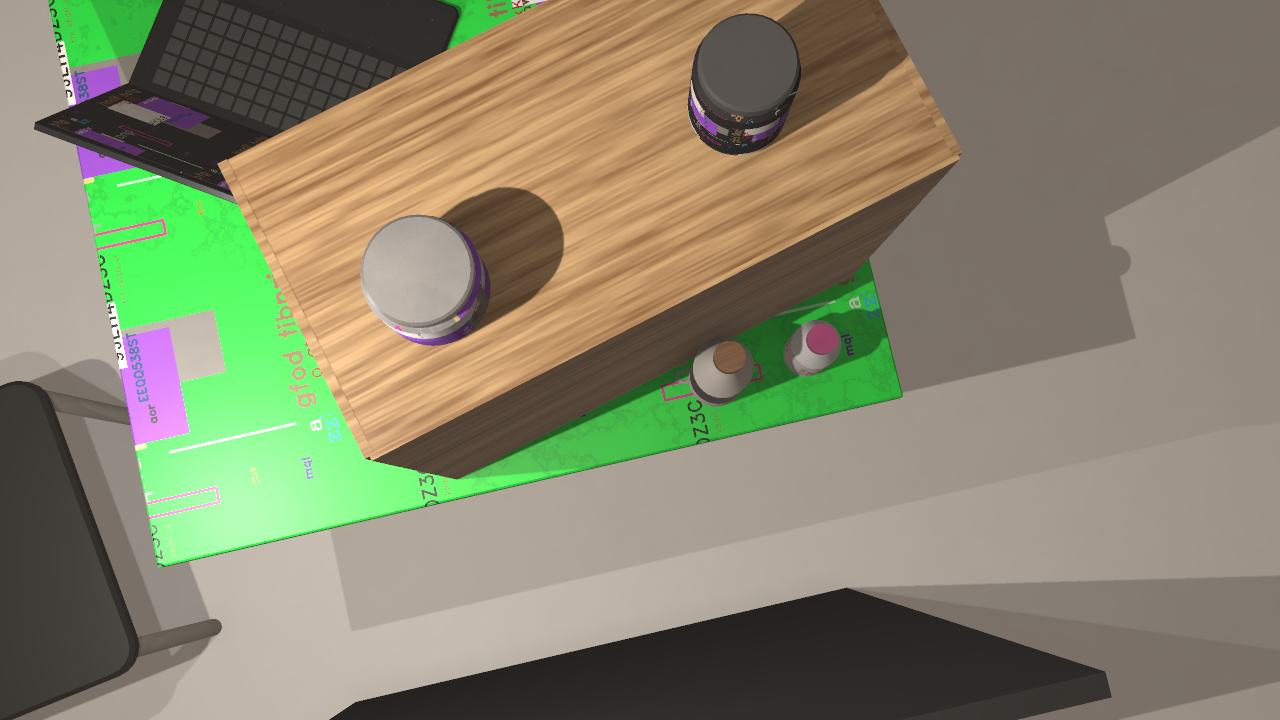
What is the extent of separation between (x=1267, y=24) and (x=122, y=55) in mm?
1960

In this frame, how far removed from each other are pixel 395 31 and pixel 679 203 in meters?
0.68

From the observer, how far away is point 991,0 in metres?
2.65

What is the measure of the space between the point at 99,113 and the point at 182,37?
6.23 inches

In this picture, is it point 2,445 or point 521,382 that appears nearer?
point 521,382

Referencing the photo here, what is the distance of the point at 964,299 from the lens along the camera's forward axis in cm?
259.1

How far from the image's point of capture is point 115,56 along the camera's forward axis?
1672 mm

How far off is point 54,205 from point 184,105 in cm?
107.7

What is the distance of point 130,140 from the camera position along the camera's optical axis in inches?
59.64

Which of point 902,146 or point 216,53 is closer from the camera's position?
point 902,146

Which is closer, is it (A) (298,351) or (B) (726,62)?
(B) (726,62)

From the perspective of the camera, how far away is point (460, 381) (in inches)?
42.99

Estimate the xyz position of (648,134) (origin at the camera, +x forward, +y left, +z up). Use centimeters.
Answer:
(111.2, -0.6, 16.7)

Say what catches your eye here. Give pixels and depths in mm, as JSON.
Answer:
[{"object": "bottle", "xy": [720, 371], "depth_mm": 1422}]

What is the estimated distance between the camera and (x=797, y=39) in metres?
1.12

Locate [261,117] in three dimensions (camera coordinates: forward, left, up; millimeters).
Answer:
(1653, 417, 267)

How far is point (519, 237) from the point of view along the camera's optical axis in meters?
1.10

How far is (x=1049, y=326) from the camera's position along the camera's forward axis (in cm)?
258.7
